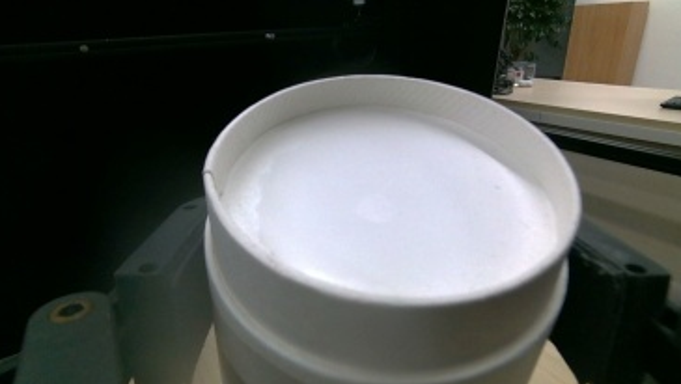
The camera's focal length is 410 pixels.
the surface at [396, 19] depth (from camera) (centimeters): 119
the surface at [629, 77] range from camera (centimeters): 357
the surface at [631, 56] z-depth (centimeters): 349
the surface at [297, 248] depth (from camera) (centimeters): 7
